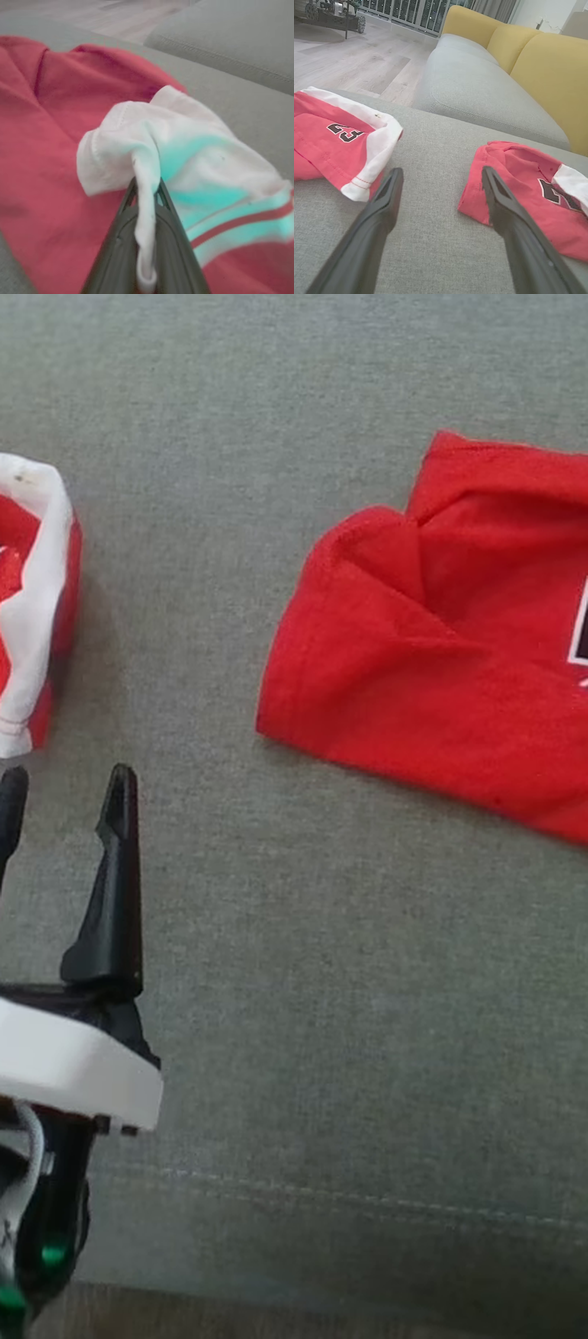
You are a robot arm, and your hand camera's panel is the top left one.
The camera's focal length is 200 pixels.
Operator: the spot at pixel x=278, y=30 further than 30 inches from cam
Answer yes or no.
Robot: No.
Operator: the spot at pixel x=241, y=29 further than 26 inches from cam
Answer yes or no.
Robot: No.
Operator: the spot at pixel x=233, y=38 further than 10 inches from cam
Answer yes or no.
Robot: Yes.
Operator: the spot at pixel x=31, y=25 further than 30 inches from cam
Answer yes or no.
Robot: No.
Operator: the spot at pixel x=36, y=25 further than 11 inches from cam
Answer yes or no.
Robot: Yes.
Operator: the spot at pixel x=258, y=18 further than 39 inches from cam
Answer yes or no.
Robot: No.
